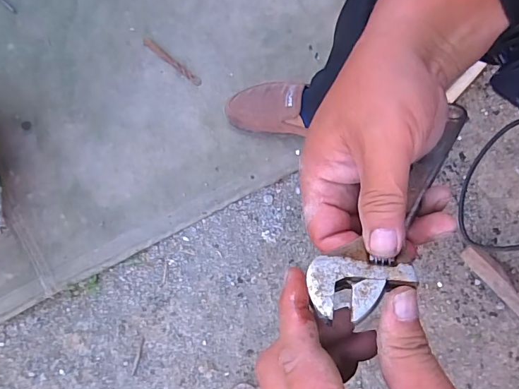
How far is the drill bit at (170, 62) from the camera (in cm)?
77.9
